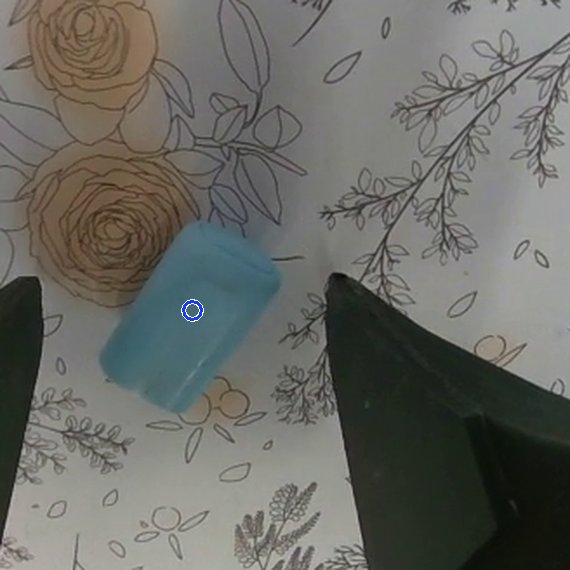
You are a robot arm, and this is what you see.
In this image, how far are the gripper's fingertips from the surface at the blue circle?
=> 1.0 centimeters
